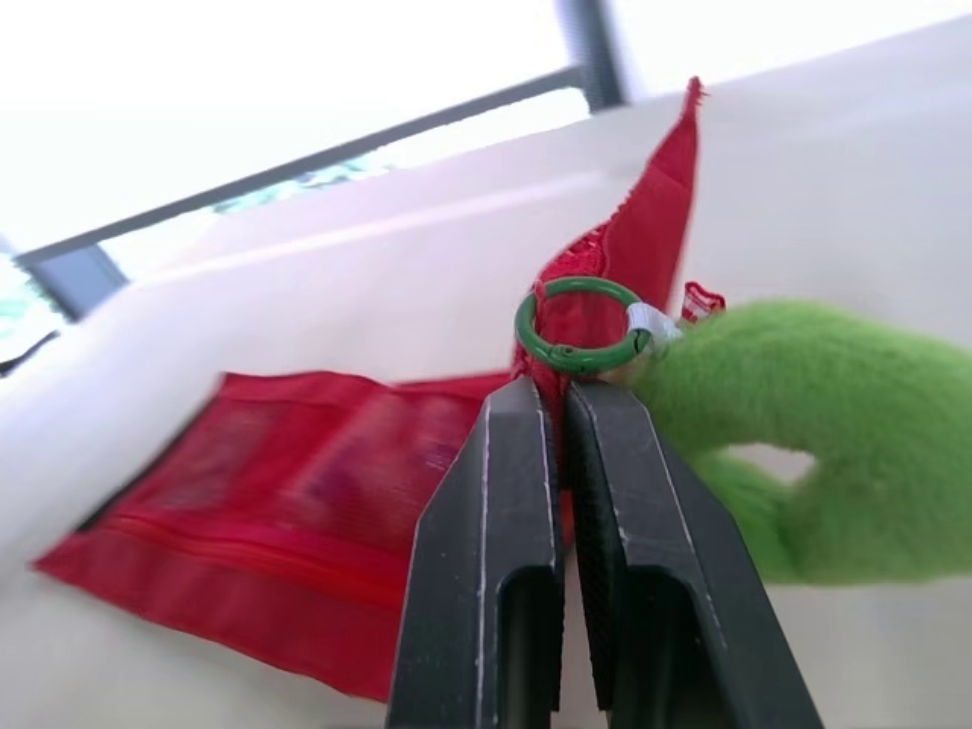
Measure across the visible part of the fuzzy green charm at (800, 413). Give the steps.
Real size ≈ 4.6 cm
Edges: (800, 301), (800, 582)
Size in pixels = 582 - 301 = 281 px
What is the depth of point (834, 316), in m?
0.093
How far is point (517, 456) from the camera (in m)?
0.068
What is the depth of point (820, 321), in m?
0.092
